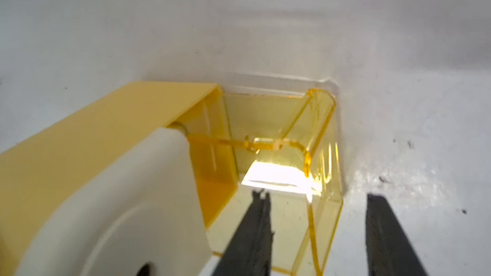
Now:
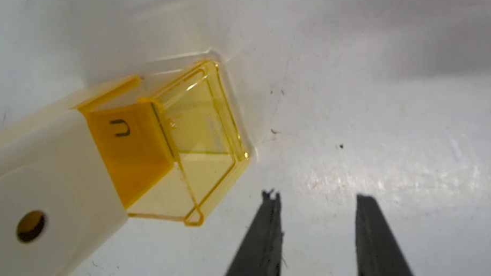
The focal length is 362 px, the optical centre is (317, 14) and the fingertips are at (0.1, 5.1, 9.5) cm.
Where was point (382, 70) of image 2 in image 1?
out of view
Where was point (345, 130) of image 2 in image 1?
[474, 197]
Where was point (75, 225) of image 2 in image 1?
out of view
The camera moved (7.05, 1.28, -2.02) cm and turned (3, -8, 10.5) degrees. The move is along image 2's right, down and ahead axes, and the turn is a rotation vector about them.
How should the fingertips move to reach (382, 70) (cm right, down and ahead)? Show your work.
Match in image 1: out of view, so can't triangulate
Depth by eye ≈ 11.9 cm
Right of the camera = (x - centre x) · depth / focal length = (382 - 317) · 11.9 / 362 = 2.1 cm
Down from the camera = (y - centre y) · depth / focal length = (70 - 14) · 11.9 / 362 = 1.8 cm
From the fingertips = (right, down, depth) - fingertips = (2.1, 1.8, 11.9) - (0.1, 5.1, 9.5) = (2.0, -3.3, 2.4) cm
Between the fingers? no
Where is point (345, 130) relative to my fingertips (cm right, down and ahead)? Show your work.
Match in image 1: (474, 197)
Lens distortion: small
With the camera's turn undone = (474, 197) rotated by (-3, 8, -10.5) degrees = (581, 197)
Shift in x = 581 - 345 = 236 px
Pixels from centre = 581 - 317 = 264 px
Depth = (focal length · move right - pixels from centre · move ahead) / shift = (362 · 7.05 - 264 · (-2.02)) / 236 = (2552.1 - (-533.28)) / 236 = 3085.38 / 236 = 13.1 cm
Right of the camera ≈ 1.0 cm
Down from the camera ≈ 3.9 cm
From the fingertips = (right, down, depth) - fingertips = (1.0, 3.9, 13.1) - (0.1, 5.1, 9.5) = (0.9, -1.2, 3.6) cm
Between the fingers? no
